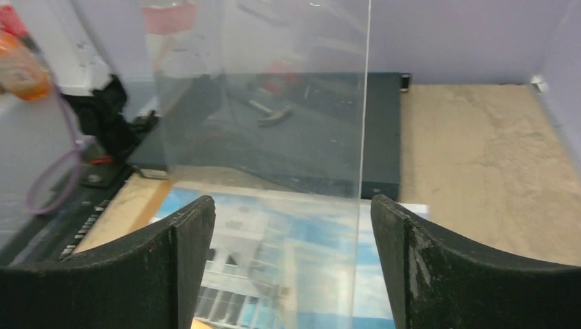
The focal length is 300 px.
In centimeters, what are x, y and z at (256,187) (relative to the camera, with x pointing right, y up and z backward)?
(-6.2, -2.8, -46.9)

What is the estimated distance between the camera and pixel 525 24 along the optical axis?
0.539 metres

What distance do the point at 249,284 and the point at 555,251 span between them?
36.4cm

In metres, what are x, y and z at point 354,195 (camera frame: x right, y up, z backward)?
(0.083, -0.037, -0.425)

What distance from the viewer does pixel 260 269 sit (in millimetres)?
374

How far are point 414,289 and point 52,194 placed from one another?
2.085 feet

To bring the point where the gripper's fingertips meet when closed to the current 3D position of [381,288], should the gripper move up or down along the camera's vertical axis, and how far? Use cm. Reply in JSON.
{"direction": "down", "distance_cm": 12.0}

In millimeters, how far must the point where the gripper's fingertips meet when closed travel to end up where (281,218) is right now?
279

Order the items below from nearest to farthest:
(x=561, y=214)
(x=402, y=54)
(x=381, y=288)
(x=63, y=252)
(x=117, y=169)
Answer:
(x=381, y=288) → (x=561, y=214) → (x=63, y=252) → (x=117, y=169) → (x=402, y=54)

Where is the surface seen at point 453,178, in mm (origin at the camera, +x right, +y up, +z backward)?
(232, -13, -435)

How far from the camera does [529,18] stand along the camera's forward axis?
0.531 m

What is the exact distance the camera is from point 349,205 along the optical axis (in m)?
0.422

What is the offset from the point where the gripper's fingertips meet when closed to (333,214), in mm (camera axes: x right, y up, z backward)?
(54, -48, -266)

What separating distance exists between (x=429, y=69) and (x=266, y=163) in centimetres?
42.1

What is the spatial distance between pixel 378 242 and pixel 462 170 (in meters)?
0.374

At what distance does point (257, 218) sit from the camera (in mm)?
428

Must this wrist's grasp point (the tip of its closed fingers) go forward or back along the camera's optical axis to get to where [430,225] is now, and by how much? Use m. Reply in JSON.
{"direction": "back", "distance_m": 0.049}

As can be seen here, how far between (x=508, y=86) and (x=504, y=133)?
14.9 cm

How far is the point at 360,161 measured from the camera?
427 millimetres

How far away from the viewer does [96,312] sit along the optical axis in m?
0.062

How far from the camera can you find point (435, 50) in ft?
1.981

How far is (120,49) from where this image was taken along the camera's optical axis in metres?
0.771

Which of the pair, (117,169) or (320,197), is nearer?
(320,197)

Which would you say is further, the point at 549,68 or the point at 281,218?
the point at 549,68

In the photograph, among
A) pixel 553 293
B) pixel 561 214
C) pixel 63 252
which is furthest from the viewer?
pixel 63 252

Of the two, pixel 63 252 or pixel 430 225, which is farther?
pixel 63 252

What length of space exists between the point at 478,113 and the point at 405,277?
1.737ft
